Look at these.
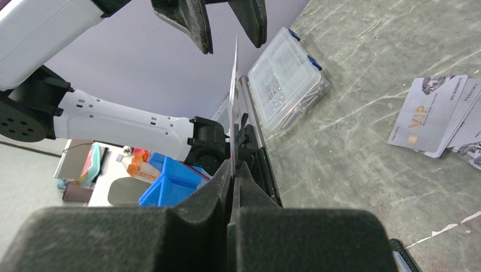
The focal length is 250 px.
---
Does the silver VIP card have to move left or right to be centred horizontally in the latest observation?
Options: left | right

left

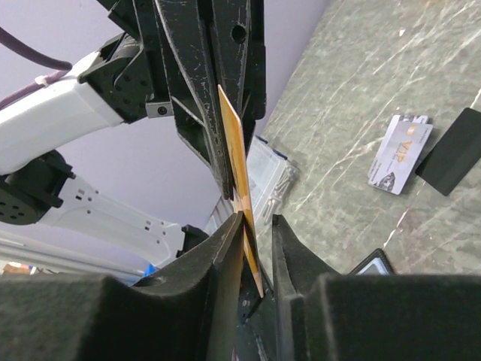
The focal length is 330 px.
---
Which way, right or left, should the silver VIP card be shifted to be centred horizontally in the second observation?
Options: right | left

left

